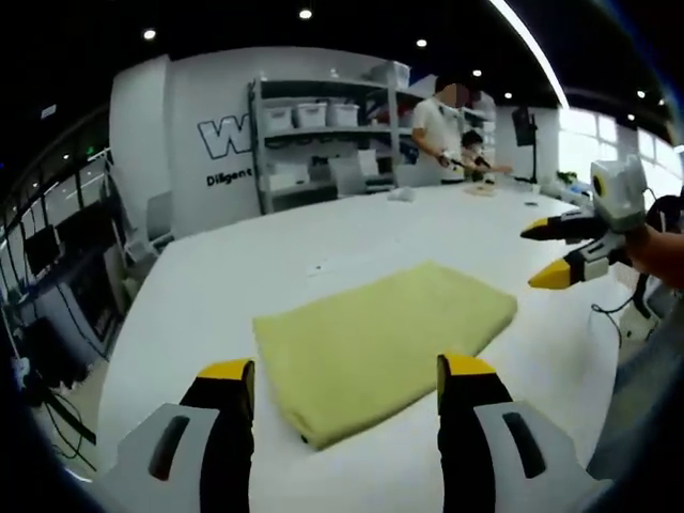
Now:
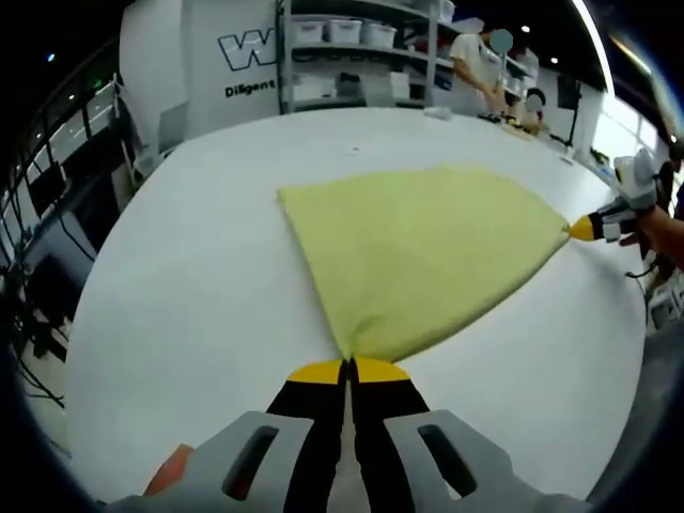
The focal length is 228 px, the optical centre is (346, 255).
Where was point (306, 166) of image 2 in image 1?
[276, 289]
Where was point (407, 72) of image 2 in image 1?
[373, 147]
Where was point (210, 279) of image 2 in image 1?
hidden
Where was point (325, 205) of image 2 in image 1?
[289, 337]
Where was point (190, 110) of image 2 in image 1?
[175, 199]
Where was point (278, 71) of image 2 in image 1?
[254, 159]
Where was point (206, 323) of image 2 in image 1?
hidden
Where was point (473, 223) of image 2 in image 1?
[409, 335]
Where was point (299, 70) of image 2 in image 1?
[273, 157]
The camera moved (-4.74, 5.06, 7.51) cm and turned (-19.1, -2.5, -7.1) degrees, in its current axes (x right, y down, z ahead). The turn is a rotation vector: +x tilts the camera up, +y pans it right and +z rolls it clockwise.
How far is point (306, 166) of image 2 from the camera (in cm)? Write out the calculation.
Match in image 1: (276, 289)
Lens distortion: too large to triangulate
Depth by eye: about 33.1 cm
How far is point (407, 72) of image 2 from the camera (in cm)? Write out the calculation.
Match in image 1: (373, 147)
Lens distortion: too large to triangulate
Depth by eye: about 219.8 cm
